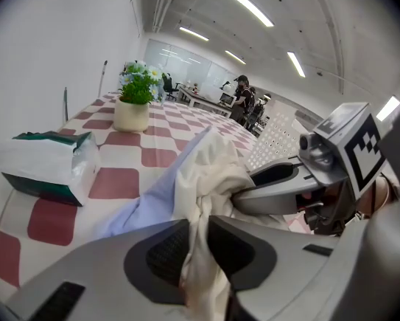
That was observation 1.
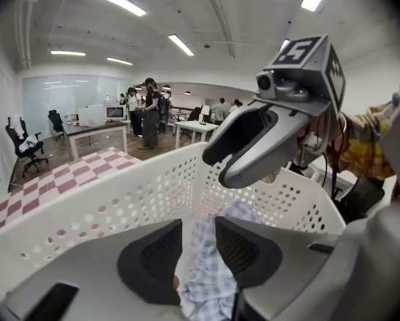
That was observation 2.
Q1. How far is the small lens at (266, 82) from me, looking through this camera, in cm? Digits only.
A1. 10.1

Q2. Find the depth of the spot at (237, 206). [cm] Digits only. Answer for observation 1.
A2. 12.8

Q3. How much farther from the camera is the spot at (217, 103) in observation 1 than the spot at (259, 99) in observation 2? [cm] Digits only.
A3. 166.8

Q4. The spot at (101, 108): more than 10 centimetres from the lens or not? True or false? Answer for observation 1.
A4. True

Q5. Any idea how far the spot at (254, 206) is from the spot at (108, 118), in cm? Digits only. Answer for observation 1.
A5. 42.3

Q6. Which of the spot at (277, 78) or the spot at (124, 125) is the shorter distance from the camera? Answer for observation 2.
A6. spot at (277, 78)

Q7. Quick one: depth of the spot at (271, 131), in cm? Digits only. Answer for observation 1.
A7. 27.0

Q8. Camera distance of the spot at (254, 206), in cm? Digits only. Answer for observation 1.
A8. 11.0

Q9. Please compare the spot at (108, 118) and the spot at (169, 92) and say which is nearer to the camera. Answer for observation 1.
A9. spot at (108, 118)

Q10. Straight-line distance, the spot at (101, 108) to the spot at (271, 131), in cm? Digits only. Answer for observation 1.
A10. 57.2

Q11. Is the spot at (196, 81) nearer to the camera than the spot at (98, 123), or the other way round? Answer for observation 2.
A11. spot at (98, 123)

